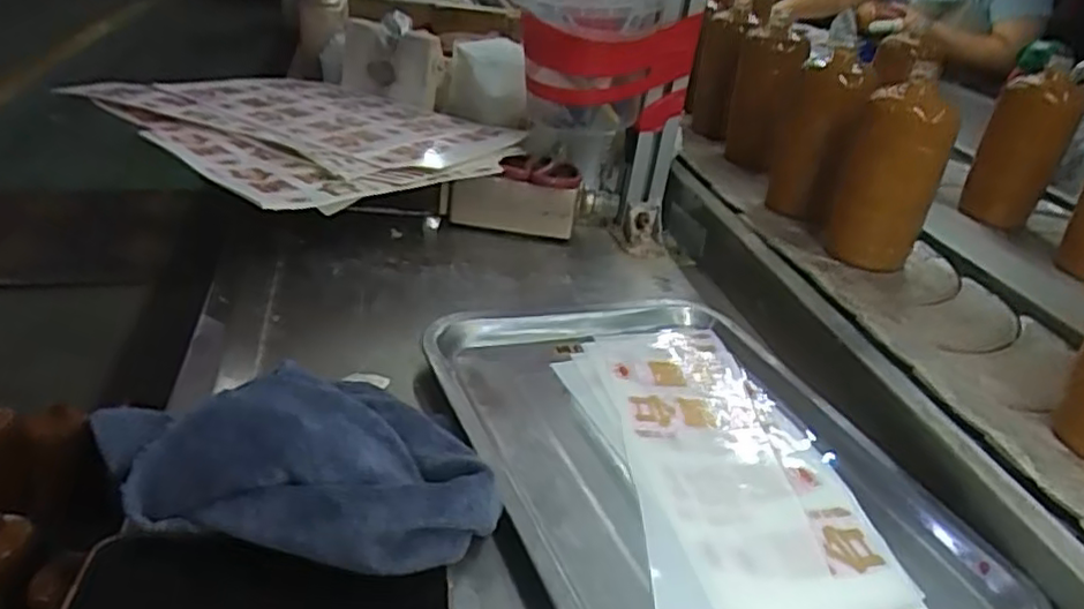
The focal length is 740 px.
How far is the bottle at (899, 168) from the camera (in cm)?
74.2
